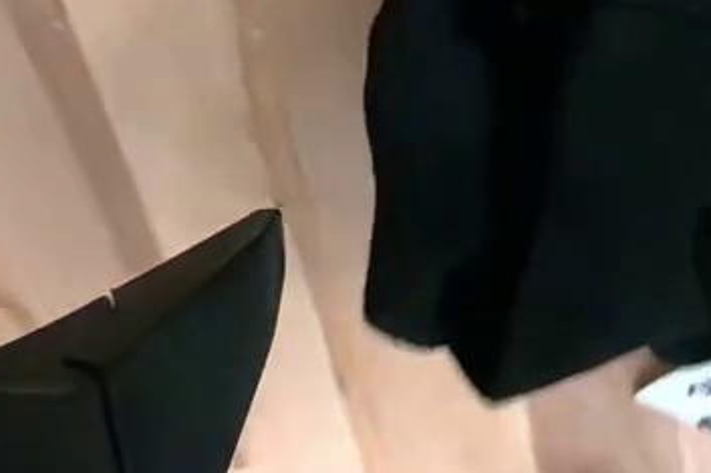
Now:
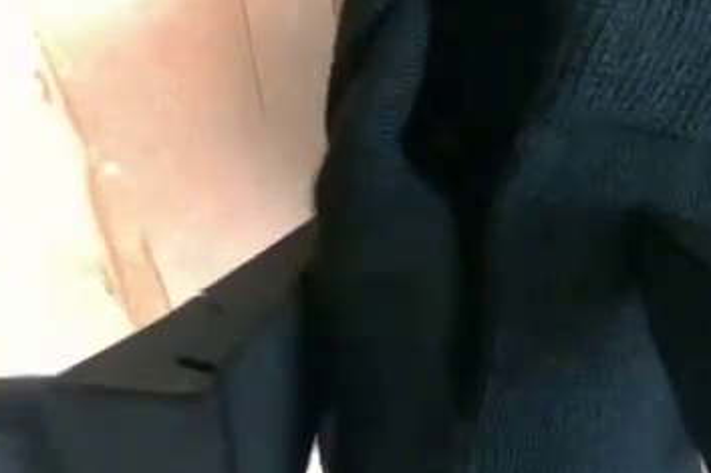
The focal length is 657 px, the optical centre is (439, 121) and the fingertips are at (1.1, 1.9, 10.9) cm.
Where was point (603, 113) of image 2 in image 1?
[667, 0]
